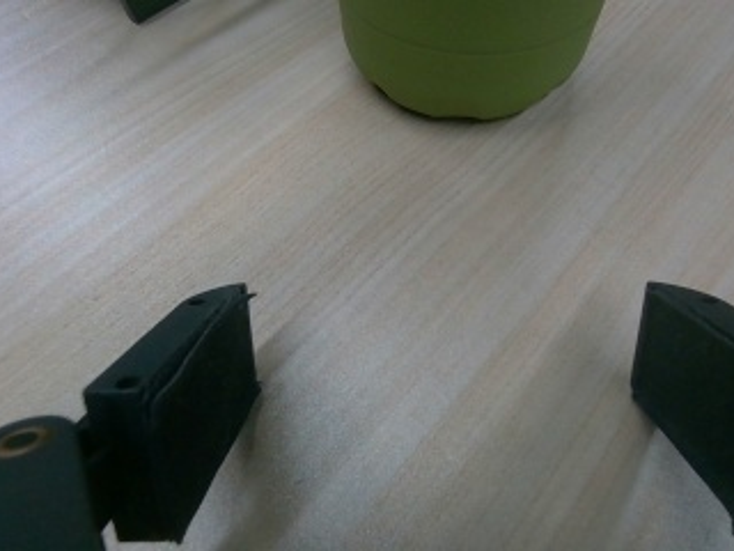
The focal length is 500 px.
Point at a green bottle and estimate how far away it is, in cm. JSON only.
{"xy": [466, 58], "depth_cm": 11.9}
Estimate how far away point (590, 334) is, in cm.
11.0
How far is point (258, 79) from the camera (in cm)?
15.0
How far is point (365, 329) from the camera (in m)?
0.11
